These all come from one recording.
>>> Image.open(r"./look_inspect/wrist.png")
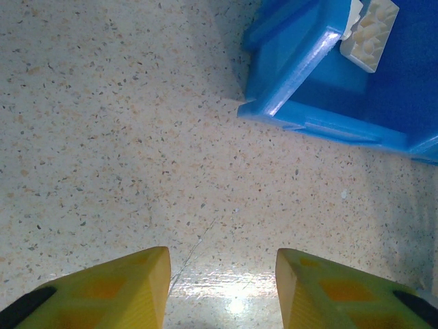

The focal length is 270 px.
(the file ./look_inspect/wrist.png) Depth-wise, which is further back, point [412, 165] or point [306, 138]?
Point [412, 165] sits farther back.
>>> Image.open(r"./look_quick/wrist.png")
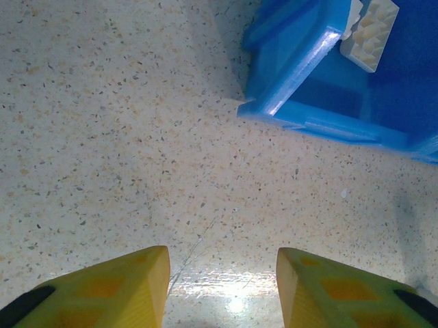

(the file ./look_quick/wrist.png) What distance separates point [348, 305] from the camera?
Roughly 57 mm.
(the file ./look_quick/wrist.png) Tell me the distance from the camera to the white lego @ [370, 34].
It's 232 mm away.
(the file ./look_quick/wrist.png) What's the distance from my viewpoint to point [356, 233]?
283 mm.
